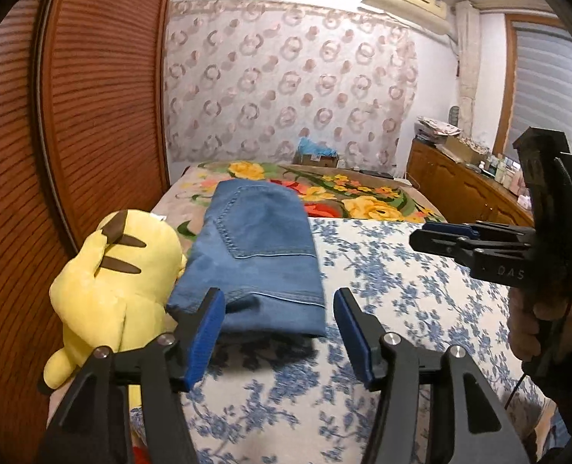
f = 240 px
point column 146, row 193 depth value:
0.891 m.
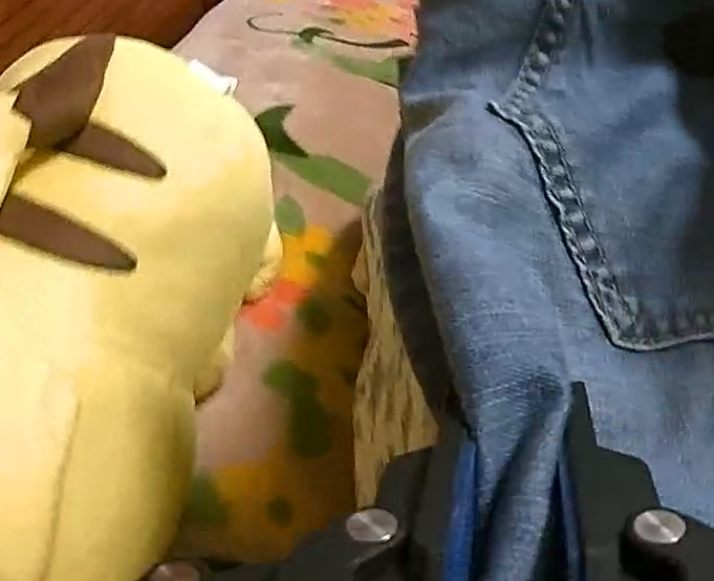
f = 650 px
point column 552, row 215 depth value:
0.150 m.
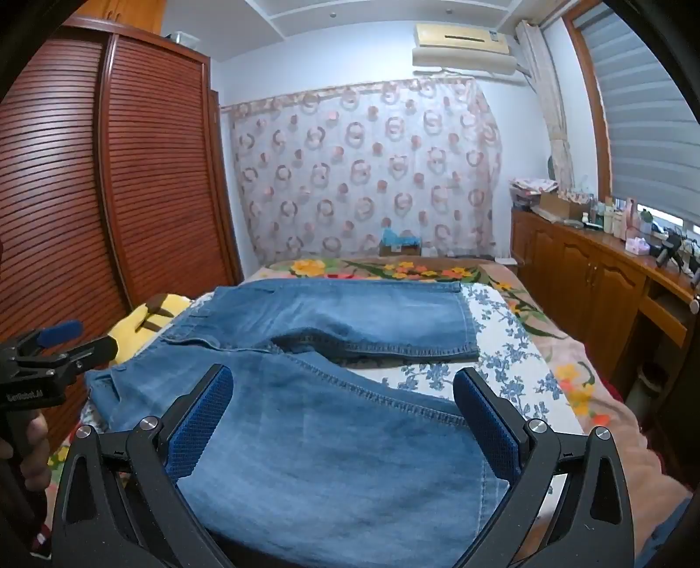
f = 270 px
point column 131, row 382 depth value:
0.265 m.
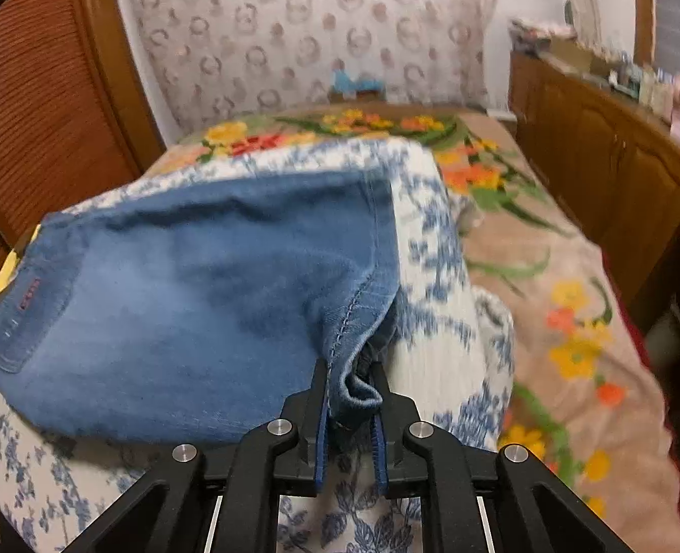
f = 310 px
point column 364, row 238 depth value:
0.192 m.
